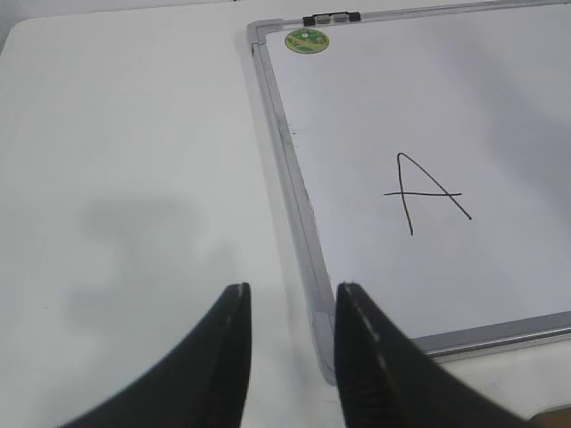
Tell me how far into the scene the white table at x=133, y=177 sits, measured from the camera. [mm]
425 millimetres.

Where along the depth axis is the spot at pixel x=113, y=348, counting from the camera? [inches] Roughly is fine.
13 inches.

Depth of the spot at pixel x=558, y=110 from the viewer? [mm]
479 millimetres.

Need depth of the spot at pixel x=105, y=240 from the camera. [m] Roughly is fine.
0.38 metres.

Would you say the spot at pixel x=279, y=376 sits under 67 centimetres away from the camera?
Yes.

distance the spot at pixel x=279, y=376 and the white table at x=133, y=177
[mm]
234 millimetres.

